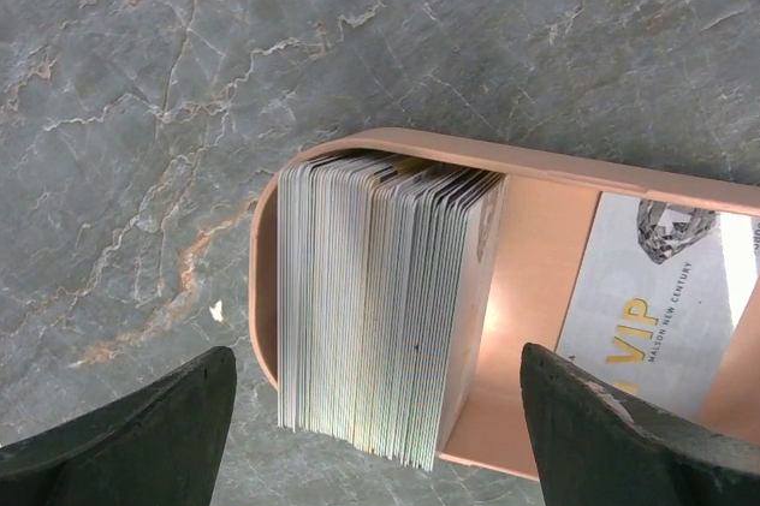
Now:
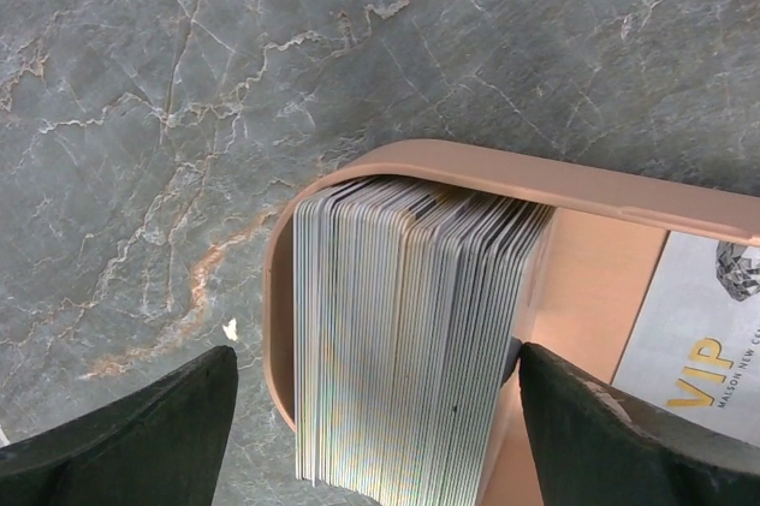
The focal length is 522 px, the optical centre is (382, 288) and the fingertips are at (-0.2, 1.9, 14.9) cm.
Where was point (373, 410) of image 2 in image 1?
[346, 355]
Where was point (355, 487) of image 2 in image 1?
[331, 430]
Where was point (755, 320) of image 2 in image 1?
[673, 280]
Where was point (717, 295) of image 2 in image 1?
[640, 259]
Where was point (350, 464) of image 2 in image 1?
[327, 409]
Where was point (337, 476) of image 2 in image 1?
[314, 421]
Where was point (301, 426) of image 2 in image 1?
[282, 380]
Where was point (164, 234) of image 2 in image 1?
[156, 222]
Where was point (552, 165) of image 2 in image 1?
[497, 145]
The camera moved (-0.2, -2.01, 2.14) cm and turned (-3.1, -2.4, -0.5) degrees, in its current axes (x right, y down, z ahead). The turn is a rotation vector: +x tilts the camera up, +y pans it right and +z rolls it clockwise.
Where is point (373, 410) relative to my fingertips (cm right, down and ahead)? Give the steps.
Match in image 1: (346, 355)
Lens distortion: small
Corrected for the turn = (346, 355) rotated by (3.1, 2.4, 0.5) degrees = (368, 326)
Parallax in y = 326 - 410 = -84 px
Pixels from centre = 326 - 288 = 38 px
Depth = (focal length * move down - pixels from centre * move ahead) / parallax = (522 * (-2.01) - 38 * 2.14) / (-84) = (-1049.22 - 81.32) / (-84) = -1130.54 / (-84) = 13.5 cm
Right of the camera = (x - centre x) * depth / focal length = (373 - 382) * 13.5 / 522 = -0.2 cm
Down from the camera = (y - centre y) * depth / focal length = (410 - 288) * 13.5 / 522 = 3.2 cm
From the fingertips = (right, down, depth) - fingertips = (-0.2, 3.2, 13.5) - (-0.2, 1.9, 14.9) = (0.0, 1.3, -1.4) cm
Is that point where the fingertips would close? yes
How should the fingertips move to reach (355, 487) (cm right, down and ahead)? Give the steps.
Match in image 1: (331, 430)
Lens distortion: small
Corrected for the turn = (331, 430) rotated by (3.1, 2.4, 0.5) degrees = (352, 399)
Parallax in y = 399 - 487 = -88 px
Pixels from centre = 399 - 288 = 111 px
Depth = (focal length * move down - pixels from centre * move ahead) / parallax = (522 * (-2.01) - 111 * 2.14) / (-88) = (-1049.22 - 237.54) / (-88) = -1286.76 / (-88) = 14.6 cm
Right of the camera = (x - centre x) * depth / focal length = (355 - 382) * 14.6 / 522 = -0.8 cm
Down from the camera = (y - centre y) * depth / focal length = (487 - 288) * 14.6 / 522 = 5.6 cm
From the fingertips = (right, down, depth) - fingertips = (-0.8, 5.6, 14.6) - (-0.2, 1.9, 14.9) = (-0.6, 3.7, -0.3) cm
Is that point where the fingertips would close? no
